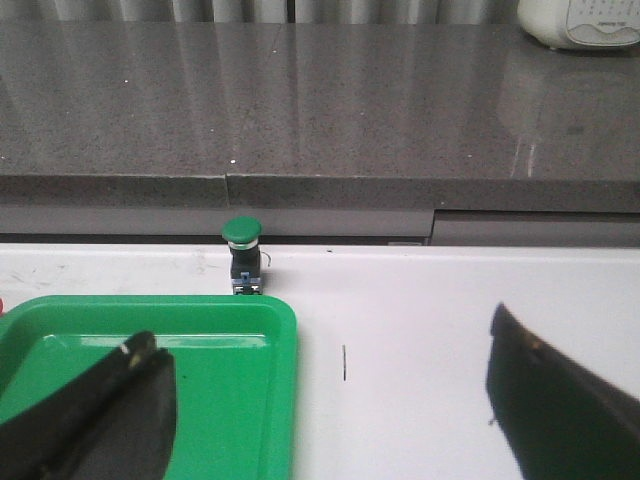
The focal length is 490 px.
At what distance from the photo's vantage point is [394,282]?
51.8 cm

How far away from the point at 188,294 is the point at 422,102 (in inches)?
15.76

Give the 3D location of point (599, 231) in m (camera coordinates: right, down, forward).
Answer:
(0.317, 0.003, 0.558)

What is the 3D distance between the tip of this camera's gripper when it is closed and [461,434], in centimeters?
31.2

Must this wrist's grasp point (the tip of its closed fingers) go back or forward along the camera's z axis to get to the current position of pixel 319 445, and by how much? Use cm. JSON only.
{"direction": "forward", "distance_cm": 25.7}

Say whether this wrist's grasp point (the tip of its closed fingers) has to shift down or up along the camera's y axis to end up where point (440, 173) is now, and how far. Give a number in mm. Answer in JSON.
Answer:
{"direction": "up", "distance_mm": 90}

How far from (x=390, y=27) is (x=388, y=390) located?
2.541ft

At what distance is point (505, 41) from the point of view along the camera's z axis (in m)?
0.900

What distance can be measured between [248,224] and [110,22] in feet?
2.415

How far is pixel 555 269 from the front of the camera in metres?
0.535

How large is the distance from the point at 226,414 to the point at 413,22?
2.831ft

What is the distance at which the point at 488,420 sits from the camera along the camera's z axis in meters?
0.390

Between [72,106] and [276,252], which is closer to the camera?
[276,252]

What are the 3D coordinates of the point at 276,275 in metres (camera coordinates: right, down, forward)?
(-0.043, 0.050, 0.527)

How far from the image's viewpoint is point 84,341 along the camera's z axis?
1.477 feet

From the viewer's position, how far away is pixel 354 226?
56.6 cm

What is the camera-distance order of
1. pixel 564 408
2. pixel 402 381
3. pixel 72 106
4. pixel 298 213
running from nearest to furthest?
pixel 564 408 < pixel 402 381 < pixel 298 213 < pixel 72 106

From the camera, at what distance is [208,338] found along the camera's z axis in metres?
0.453

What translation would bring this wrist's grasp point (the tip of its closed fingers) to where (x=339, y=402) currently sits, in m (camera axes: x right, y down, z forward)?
(0.015, 0.110, 0.286)

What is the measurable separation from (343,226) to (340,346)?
161 millimetres

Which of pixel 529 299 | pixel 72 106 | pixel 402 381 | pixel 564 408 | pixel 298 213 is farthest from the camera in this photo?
pixel 72 106

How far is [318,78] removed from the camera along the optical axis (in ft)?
2.436

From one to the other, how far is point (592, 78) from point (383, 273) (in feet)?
1.611

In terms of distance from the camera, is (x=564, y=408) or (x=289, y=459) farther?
(x=289, y=459)

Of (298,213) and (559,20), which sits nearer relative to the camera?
(298,213)

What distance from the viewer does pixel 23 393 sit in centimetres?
40.3

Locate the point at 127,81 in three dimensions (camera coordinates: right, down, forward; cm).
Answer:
(-27.7, -21.5, 72.5)
